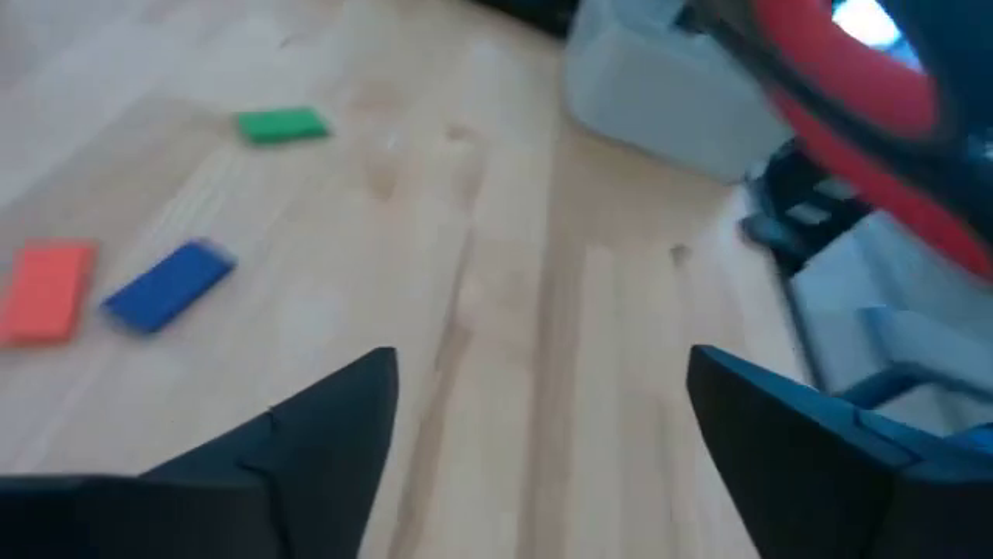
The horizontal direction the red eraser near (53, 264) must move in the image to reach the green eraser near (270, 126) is right.
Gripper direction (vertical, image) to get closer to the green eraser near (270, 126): up.
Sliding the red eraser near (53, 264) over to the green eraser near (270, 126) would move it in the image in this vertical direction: up.
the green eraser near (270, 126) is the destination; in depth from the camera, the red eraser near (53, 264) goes farther
